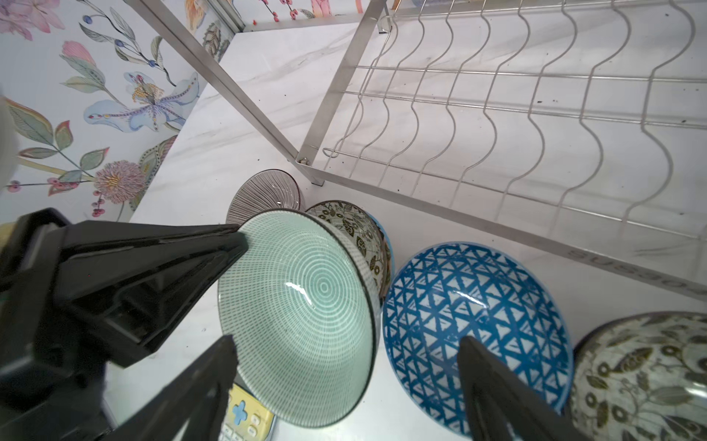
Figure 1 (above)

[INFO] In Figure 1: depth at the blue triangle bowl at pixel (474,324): 20.9 centimeters.
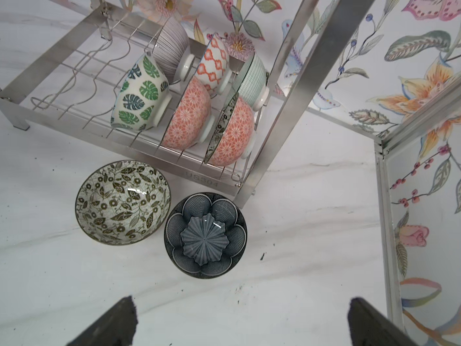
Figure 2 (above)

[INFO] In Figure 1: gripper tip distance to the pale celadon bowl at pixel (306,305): 8.8 centimeters.
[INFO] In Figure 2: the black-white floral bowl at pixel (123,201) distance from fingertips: 30.6 centimeters.
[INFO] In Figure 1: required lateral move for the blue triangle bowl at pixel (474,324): Right.
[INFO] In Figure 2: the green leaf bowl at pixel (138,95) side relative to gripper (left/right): Left.
